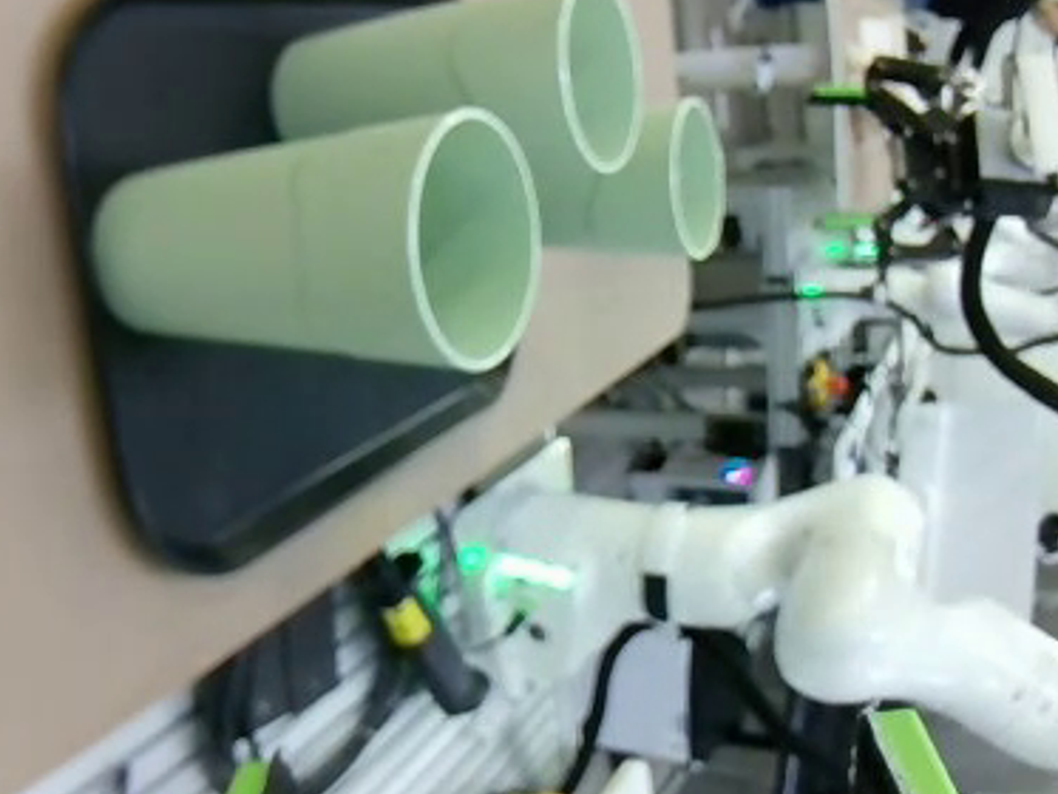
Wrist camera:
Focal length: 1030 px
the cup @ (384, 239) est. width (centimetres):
7
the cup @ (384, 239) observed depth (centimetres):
31
